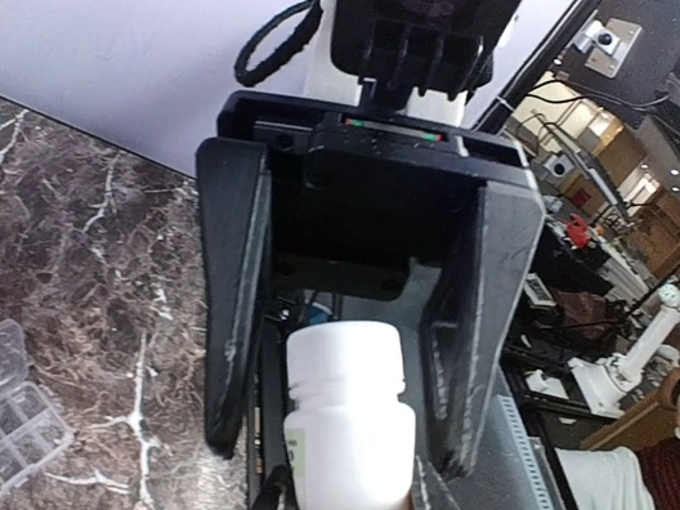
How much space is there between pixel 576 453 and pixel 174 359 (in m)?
0.793

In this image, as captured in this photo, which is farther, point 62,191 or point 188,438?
point 62,191

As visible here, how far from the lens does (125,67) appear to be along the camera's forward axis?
60.2 centimetres

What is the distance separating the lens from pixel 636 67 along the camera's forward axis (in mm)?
569

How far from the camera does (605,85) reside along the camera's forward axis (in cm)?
63.6

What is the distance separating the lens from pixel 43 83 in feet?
1.926

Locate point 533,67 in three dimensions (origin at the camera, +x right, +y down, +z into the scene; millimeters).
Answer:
(332, -320, 661)

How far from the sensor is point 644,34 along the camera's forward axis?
553 millimetres

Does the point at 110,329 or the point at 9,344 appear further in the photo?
the point at 110,329

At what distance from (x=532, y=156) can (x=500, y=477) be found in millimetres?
604

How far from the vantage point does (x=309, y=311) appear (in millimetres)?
593

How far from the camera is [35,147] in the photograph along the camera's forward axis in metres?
0.500

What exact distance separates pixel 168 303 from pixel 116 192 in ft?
0.625

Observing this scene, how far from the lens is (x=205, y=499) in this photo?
33.6 cm

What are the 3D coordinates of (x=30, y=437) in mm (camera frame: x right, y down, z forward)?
(-251, 149, 277)

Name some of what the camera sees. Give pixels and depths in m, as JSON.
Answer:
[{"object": "white bottle", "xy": [344, 433], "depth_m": 0.079}]

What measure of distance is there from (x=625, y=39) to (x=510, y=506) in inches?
30.66

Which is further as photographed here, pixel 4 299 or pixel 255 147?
pixel 4 299
